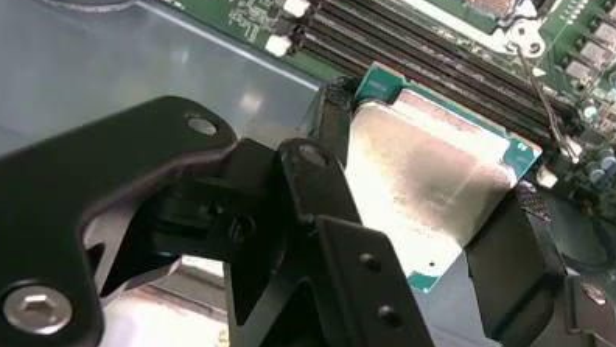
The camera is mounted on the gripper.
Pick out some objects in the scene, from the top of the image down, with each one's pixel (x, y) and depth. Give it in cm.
- black RAM slot: [318, 44]; 28.6 cm
- black RAM slot: [391, 49]; 28.6 cm

